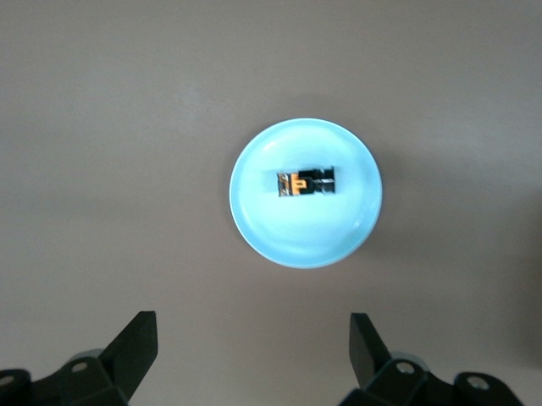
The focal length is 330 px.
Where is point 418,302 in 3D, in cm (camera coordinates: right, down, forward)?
(19.8, 13.1, 44.6)

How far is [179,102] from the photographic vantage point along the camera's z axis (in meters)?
0.406

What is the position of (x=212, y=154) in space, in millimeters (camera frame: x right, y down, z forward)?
(-78, -66, 417)

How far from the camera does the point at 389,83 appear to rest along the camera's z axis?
392mm

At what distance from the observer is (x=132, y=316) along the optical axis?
467mm

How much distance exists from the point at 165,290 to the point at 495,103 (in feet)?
1.600

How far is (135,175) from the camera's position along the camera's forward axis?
1.398ft

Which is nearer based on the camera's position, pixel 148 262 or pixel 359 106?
pixel 359 106

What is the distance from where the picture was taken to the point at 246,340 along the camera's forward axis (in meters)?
0.467

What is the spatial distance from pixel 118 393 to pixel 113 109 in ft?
1.318

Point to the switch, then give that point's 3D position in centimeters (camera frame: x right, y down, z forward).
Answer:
(306,182), at (3.7, -2.8, 37.8)

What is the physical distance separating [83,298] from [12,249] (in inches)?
4.61

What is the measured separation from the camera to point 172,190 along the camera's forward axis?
428 millimetres

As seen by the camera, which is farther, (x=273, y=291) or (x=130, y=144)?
(x=273, y=291)

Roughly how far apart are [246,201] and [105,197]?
0.190m

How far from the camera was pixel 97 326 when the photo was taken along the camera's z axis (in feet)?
1.549

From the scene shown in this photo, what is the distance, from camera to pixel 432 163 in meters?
0.409

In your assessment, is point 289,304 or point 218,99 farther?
point 289,304
